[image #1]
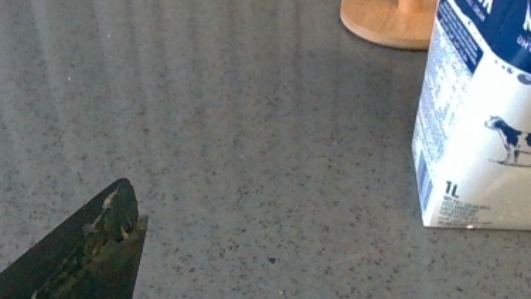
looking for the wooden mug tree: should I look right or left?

Right

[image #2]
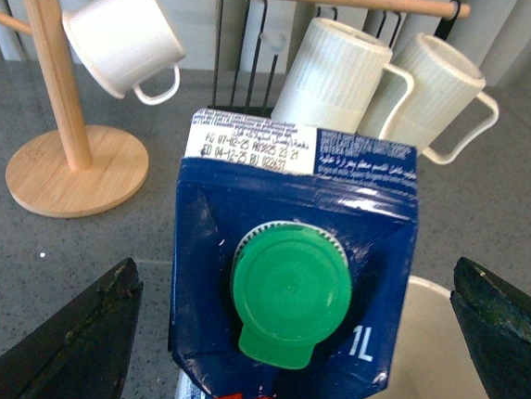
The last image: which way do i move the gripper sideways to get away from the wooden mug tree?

Right

